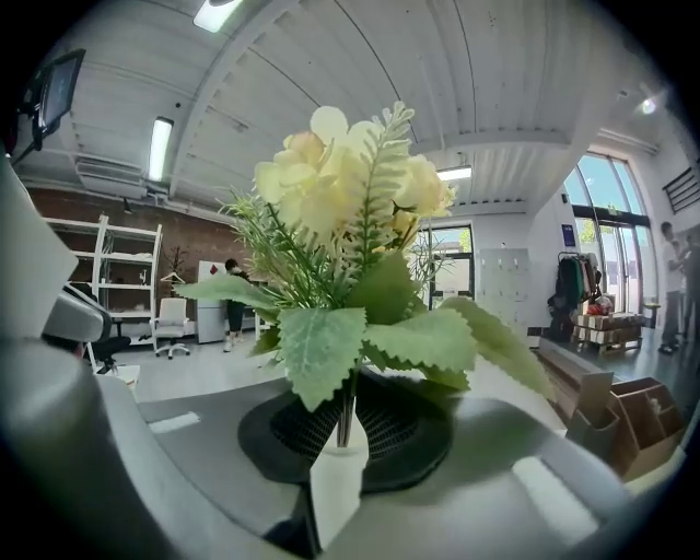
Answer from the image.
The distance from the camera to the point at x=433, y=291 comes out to 341 cm.
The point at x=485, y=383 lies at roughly 143 cm from the camera.
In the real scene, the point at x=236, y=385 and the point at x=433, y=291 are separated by 379 cm, point to point.
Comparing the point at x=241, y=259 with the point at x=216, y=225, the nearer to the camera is the point at x=216, y=225.
